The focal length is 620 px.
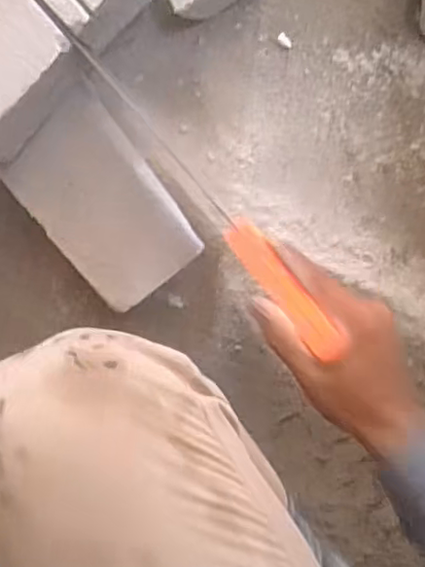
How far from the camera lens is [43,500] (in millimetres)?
322

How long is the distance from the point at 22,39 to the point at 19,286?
272 millimetres

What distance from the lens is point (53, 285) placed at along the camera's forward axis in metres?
0.64

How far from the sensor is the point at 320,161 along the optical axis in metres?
0.61

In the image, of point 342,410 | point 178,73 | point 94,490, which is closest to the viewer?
point 94,490

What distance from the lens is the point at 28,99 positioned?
0.53m

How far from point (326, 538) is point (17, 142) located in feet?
1.63

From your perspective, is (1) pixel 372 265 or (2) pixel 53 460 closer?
(2) pixel 53 460

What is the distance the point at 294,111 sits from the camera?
0.61 meters

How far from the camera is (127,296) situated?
56.3 cm

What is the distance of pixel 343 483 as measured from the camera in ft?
2.16

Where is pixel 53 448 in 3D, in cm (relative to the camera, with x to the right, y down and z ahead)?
(-8.0, 8.3, 32.0)

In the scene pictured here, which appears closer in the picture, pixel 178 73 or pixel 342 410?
pixel 342 410

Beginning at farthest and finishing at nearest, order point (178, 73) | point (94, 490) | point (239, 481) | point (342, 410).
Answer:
point (178, 73) > point (342, 410) > point (239, 481) > point (94, 490)

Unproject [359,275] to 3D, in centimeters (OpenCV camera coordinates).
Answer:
(14.9, -0.8, 62.0)

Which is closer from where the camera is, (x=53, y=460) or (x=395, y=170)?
(x=53, y=460)

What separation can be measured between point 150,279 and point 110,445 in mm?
254

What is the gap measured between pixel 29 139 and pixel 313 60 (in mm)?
281

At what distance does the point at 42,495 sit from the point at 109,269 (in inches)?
10.61

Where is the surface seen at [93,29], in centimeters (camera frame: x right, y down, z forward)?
(-9.1, -19.7, 48.0)

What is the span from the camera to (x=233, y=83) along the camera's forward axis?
60.8cm

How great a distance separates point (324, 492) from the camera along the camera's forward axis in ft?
2.15
